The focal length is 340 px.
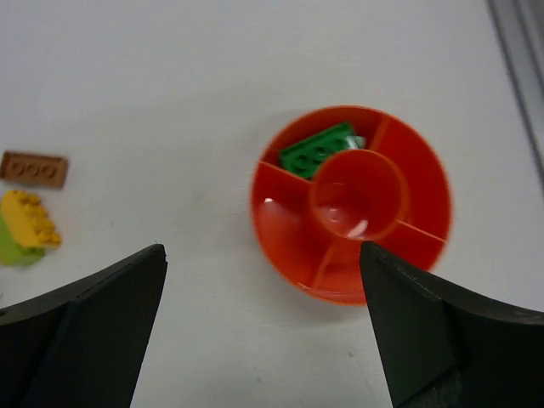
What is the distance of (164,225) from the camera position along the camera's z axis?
339 mm

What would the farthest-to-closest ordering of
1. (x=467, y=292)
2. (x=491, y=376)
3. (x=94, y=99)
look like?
(x=94, y=99), (x=467, y=292), (x=491, y=376)

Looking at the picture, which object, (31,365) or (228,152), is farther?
(228,152)

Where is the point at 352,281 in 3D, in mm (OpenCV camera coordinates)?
(69, 66, 294)

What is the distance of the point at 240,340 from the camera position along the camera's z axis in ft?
1.04

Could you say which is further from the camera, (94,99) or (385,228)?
(94,99)

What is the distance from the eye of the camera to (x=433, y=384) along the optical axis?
80mm

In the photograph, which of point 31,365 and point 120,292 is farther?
point 120,292

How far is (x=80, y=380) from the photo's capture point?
0.08 metres

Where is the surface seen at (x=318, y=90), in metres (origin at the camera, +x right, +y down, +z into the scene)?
(0.048, -0.125, 0.362)

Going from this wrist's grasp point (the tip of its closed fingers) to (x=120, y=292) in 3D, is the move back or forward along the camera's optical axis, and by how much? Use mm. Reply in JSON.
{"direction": "back", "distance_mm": 44}

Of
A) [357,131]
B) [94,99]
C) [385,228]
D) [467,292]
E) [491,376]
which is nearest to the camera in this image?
[491,376]

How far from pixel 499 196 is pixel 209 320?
1.030ft

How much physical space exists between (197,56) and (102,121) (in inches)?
4.95

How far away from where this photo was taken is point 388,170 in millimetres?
227

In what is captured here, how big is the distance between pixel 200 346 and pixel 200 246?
0.309ft

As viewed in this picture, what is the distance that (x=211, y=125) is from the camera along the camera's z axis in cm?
35.7

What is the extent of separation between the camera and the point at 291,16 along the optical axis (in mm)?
379

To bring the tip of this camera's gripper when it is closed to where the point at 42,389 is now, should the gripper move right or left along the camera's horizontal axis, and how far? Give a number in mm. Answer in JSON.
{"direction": "left", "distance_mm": 44}

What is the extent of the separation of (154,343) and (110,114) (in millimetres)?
243

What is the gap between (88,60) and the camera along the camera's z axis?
37.4cm

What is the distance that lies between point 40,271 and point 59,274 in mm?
20

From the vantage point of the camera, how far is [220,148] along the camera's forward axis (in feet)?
1.16

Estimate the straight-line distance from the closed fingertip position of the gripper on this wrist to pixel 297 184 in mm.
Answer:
113

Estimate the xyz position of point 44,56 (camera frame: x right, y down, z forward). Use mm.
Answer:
(-259, -170, 375)

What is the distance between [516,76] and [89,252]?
50.1 centimetres

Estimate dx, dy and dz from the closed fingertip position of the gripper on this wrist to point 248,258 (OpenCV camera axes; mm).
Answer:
(-19, 32, 182)
